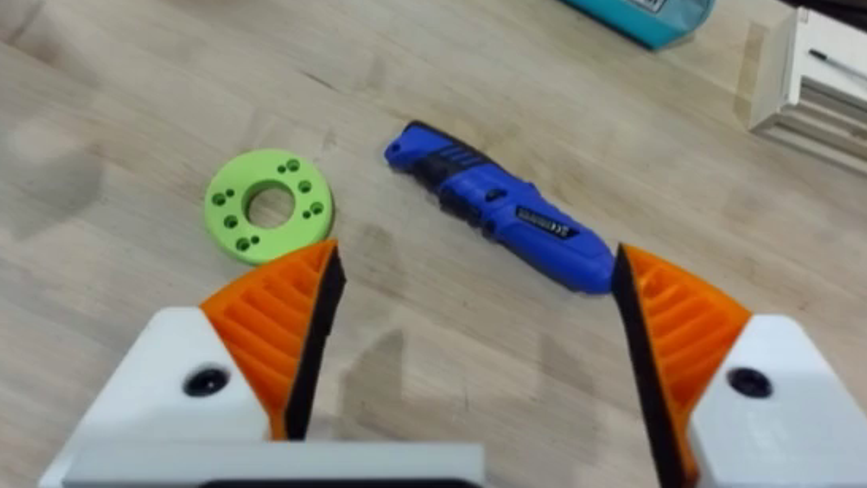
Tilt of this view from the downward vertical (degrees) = 14
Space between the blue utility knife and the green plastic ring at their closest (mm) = 48
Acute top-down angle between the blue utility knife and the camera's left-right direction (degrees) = 36
